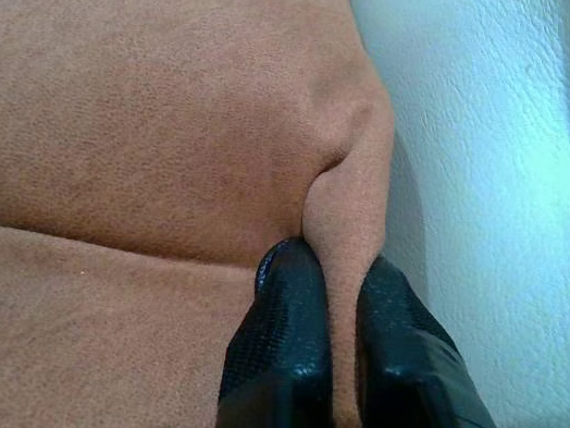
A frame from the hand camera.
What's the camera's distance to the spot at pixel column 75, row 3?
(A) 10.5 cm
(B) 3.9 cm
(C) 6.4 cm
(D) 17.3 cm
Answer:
A
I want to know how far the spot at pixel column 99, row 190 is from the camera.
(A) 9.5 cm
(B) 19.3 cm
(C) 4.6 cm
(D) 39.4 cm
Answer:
A
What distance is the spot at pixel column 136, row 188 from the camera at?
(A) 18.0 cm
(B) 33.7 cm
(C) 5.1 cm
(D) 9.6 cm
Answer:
D
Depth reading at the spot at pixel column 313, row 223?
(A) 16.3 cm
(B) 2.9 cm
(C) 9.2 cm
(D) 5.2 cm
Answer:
C
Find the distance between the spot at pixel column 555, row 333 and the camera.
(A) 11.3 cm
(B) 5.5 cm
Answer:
A
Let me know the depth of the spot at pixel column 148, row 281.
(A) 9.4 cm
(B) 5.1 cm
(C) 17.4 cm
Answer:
A
